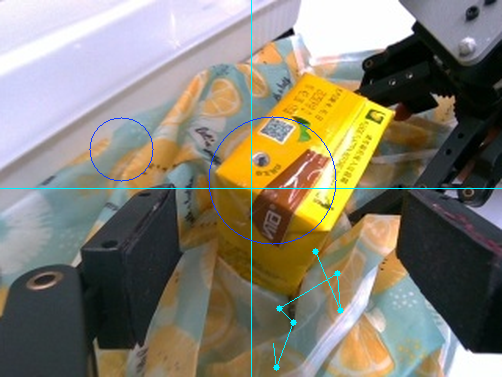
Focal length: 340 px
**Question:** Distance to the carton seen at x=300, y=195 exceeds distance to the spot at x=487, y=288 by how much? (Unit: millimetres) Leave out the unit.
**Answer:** 39

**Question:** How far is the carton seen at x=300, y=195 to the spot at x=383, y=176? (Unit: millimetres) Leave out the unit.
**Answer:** 140

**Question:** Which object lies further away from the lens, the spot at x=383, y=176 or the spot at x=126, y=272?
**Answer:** spot at x=383, y=176

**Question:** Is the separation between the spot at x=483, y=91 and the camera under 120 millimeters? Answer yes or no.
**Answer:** no

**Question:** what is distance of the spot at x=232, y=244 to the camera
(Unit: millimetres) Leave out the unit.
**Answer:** 136

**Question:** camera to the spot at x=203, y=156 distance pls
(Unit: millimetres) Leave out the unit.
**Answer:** 156

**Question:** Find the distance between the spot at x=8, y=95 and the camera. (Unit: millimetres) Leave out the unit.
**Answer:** 214

